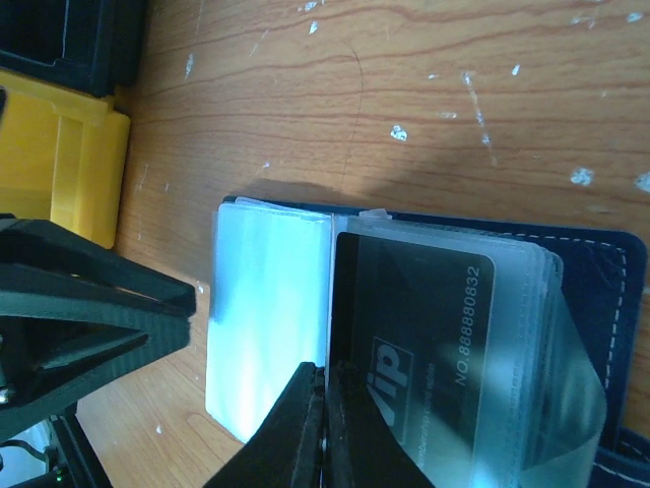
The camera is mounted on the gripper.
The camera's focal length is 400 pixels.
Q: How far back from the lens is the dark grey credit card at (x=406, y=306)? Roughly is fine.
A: about 9 centimetres
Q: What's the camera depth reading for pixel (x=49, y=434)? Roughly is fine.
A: about 44 centimetres
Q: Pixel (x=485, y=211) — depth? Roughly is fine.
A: about 10 centimetres
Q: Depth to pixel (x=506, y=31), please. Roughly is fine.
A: about 10 centimetres
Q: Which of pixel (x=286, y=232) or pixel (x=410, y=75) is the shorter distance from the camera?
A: pixel (x=410, y=75)
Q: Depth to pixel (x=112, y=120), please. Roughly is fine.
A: about 26 centimetres
